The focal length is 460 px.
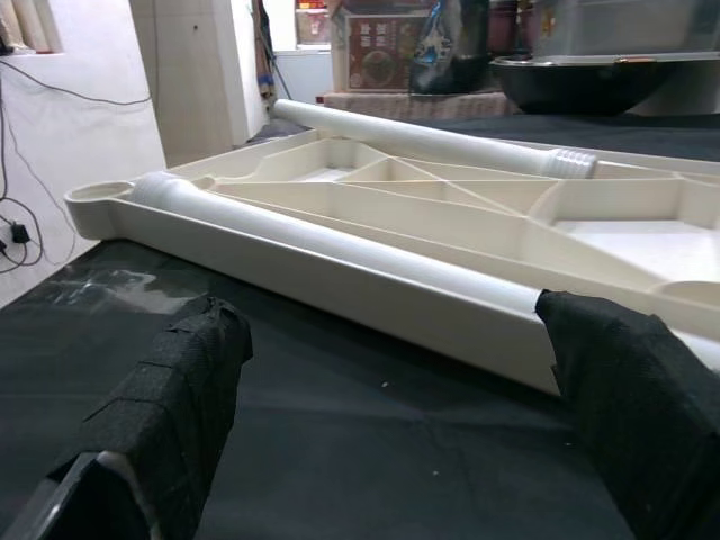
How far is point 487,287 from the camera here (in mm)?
184

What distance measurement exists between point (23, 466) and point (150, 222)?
0.168 meters

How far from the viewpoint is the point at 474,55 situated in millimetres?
1059

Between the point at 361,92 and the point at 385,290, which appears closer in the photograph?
the point at 385,290

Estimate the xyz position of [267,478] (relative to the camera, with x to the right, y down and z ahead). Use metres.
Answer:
(-0.036, 0.073, 0.160)

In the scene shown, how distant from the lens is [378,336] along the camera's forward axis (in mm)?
228

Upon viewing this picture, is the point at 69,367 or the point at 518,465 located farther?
the point at 69,367

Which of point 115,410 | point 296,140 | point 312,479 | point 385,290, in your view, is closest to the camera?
point 115,410

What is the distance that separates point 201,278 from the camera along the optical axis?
0.931 feet

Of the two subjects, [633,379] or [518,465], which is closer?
[633,379]

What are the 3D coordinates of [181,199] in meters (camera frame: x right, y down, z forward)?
(-0.121, -0.046, 0.295)

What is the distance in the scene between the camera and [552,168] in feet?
1.177

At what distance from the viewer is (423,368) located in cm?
20.8

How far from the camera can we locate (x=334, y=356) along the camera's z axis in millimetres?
218

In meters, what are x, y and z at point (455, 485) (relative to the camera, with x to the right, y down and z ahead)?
(0.029, 0.074, 0.157)

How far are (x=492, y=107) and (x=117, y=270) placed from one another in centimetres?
94.8

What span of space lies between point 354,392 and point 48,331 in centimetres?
17.3

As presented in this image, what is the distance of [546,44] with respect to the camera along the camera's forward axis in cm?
88.7

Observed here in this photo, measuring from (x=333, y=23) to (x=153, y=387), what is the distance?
1.181 meters

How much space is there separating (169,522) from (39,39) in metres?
1.734

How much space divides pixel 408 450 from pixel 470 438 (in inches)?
0.96

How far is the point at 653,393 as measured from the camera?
68 mm

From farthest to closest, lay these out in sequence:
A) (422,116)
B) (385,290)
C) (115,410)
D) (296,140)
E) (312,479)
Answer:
1. (422,116)
2. (296,140)
3. (385,290)
4. (312,479)
5. (115,410)
